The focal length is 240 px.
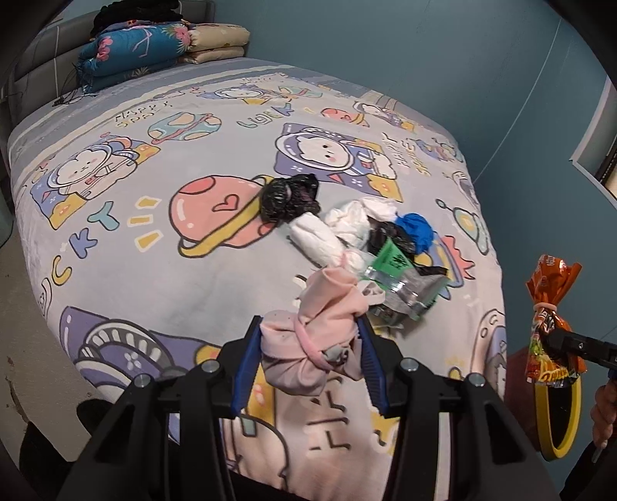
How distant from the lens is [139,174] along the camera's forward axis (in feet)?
0.962

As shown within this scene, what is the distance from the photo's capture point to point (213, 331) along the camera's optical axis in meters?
0.195

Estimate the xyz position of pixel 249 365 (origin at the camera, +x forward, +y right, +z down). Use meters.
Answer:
(0.084, -0.023, 0.040)

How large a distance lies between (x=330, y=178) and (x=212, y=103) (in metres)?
0.457

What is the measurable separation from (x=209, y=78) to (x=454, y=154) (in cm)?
110.0

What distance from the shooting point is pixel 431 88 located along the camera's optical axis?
109.7cm

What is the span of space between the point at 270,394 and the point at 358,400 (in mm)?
79

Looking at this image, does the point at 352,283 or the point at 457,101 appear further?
the point at 457,101

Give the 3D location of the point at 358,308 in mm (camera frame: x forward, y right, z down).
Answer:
(106, 23, 21)

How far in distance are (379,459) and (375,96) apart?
1.541 m

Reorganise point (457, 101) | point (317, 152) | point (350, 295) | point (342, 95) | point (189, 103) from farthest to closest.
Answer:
point (457, 101) → point (342, 95) → point (189, 103) → point (317, 152) → point (350, 295)

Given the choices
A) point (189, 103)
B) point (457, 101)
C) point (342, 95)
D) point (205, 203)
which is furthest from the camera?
point (457, 101)

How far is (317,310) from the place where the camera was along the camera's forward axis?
0.103m

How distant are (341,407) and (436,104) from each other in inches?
69.03

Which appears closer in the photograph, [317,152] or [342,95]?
[317,152]

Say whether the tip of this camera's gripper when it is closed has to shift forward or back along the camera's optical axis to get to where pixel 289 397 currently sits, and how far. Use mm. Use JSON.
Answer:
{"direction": "forward", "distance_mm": 43}

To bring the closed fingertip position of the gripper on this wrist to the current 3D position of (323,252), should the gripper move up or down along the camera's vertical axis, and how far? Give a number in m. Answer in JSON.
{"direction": "up", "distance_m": 0.045}

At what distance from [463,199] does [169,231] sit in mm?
651

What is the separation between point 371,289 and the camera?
131mm

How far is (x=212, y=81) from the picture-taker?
0.696 metres

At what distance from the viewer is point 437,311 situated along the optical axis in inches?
10.79

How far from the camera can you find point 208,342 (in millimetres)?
187

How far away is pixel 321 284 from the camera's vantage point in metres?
0.105

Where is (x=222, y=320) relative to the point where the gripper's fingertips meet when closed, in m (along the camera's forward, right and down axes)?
(0.073, -0.079, 0.019)

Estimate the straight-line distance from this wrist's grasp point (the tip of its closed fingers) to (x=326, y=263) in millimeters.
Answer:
131

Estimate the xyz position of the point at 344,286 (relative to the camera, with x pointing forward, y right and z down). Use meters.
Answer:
(0.106, 0.016, 0.011)

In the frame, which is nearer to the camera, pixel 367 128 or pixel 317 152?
pixel 317 152
